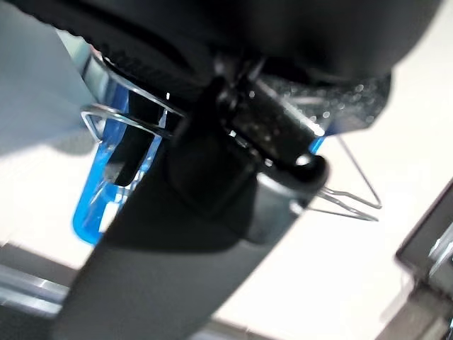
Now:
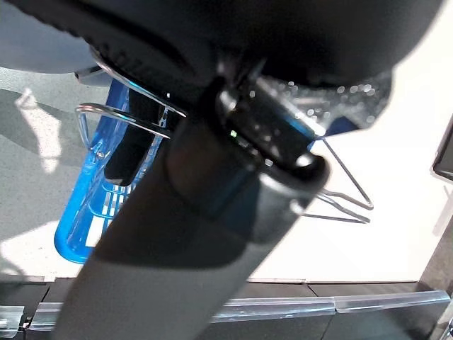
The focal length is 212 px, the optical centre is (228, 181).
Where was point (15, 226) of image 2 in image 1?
out of view
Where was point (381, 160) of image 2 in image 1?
[352, 230]
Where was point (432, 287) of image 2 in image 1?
out of view
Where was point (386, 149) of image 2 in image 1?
[359, 222]
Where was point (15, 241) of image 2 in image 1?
out of view
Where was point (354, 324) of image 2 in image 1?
out of view
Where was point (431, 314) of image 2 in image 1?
out of view
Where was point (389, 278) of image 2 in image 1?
out of view
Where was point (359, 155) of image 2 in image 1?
[334, 219]
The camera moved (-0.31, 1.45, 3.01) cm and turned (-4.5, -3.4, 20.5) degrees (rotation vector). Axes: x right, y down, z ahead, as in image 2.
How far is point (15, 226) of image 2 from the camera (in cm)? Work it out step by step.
In image 1: out of view, so can't triangulate
Depth ≈ 45.8 cm
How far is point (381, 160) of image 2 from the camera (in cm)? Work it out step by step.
In image 1: (352, 230)
Lens distortion: small
With the camera's turn undone = (352, 230) rotated by (4.5, 3.4, -20.5) degrees = (375, 165)
Shift in x = 375 - 381 = -6 px, too small to triangulate
Depth ≈ 77.4 cm
